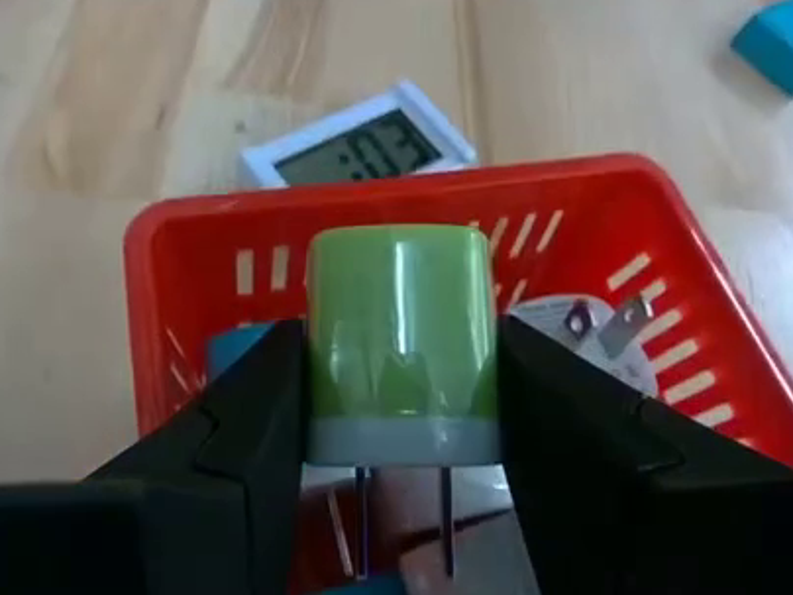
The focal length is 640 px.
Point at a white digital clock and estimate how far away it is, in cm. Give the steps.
Position in the image: (389, 138)
Edges: (247, 147), (448, 123)
Size in the image = √((448 − 247)² + (147 − 123)²) = 202 px
Actual size ≈ 6.1 cm
Distance from the camera = focal length × actual size ÷ size in the image = 640 × 6.1 ÷ 202 = 19.3 cm
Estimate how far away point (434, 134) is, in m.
0.19
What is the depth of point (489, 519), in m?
0.11
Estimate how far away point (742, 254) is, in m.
0.21
